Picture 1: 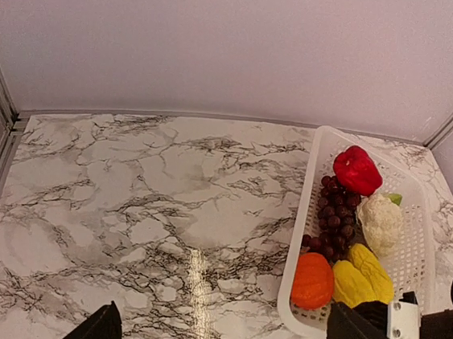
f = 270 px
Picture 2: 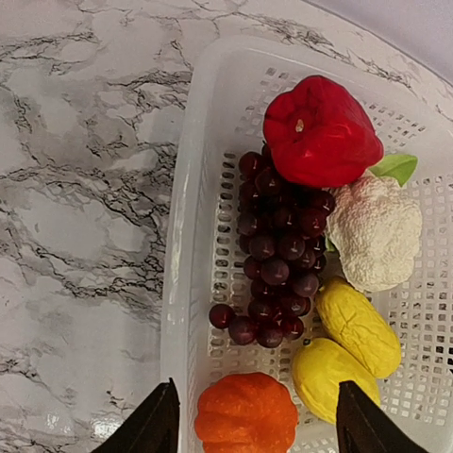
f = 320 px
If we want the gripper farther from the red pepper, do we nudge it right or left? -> Left.
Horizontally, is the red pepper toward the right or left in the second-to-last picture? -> Right.
